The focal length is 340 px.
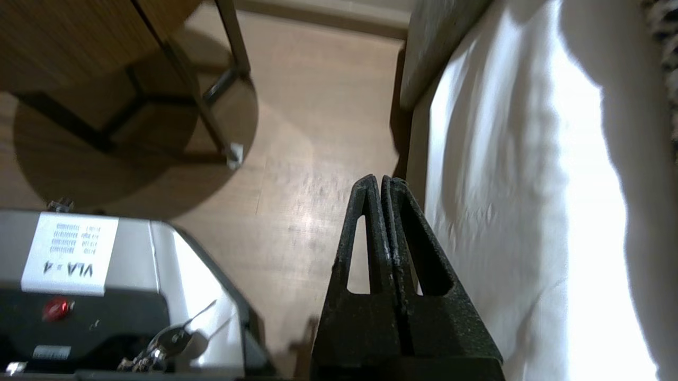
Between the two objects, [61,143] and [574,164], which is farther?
[61,143]

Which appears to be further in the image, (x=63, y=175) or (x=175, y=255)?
(x=63, y=175)

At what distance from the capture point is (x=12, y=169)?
746 millimetres

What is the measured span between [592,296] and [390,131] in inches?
27.14

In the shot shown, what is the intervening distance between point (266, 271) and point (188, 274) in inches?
10.00

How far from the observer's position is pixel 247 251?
741 millimetres

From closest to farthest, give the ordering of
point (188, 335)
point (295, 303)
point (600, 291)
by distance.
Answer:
point (600, 291) < point (188, 335) < point (295, 303)

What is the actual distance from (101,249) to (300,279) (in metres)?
0.38

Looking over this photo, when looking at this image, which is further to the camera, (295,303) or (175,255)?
(295,303)

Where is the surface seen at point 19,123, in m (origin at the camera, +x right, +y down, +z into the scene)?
(-0.743, -0.155, 0.779)

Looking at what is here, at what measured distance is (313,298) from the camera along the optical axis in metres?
0.72

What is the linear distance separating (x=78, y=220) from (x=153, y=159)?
1.057 ft

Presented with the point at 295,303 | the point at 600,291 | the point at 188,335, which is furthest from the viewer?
the point at 295,303

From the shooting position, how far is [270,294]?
0.72 meters

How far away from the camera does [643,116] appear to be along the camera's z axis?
0.20 metres

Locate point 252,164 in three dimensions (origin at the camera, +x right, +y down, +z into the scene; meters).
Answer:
(-0.208, -0.061, 0.801)

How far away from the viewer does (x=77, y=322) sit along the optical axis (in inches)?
18.35

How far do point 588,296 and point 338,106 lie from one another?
0.73 metres

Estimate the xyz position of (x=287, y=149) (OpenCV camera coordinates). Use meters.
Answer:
(-0.128, -0.099, 0.820)

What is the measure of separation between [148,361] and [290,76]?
723 mm

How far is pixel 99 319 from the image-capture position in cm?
47.0

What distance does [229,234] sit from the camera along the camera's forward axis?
74.8 cm

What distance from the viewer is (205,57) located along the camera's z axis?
85.5 centimetres
